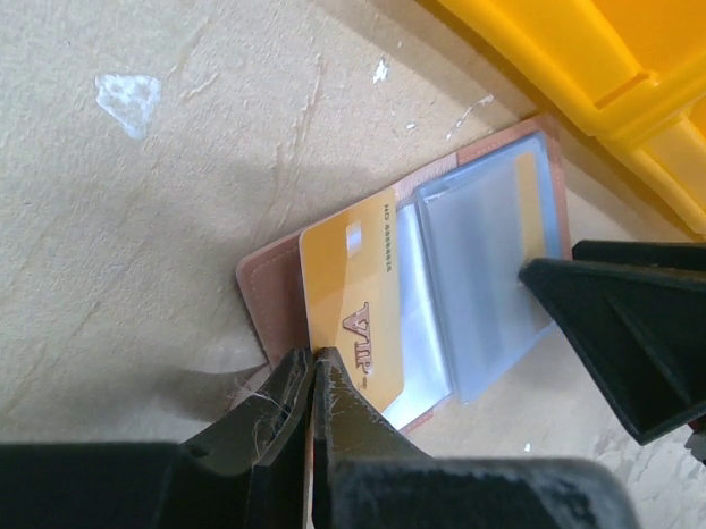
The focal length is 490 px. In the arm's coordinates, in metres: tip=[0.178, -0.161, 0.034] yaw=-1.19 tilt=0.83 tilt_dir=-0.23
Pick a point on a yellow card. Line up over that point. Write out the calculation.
Yellow card: pixel (349, 250)
Where the gripper would land: (281, 339)
Offset right in the image ~ 0.021 m
Offset up in the image ~ 0.030 m
Image right, in the arm's axes = (cos(yaw), sin(yaw)) = (cos(-1.19), sin(-1.19)) = (0.372, -0.928)
Image up, in the arm's axes = (-sin(yaw), cos(yaw)) = (0.928, 0.372)
Move = offset right * image right + offset up * image up = 0.021 * (0.372, -0.928) + 0.030 * (0.928, 0.372) = (0.036, -0.008) m
Goal = tip + move = (0.178, -0.161) + (0.036, -0.008) = (0.214, -0.169) m
Distance to move = sqrt(0.036**2 + (-0.008)**2) = 0.037 m
Lined up already (within 0.02 m)? 0.037 >= 0.02, so no
